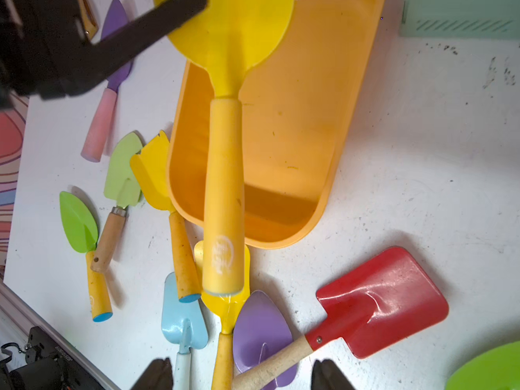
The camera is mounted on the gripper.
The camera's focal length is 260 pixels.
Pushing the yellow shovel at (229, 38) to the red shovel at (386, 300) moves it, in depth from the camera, farther
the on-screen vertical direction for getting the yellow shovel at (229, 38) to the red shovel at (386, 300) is down
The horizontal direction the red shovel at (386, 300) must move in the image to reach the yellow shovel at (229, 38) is left.
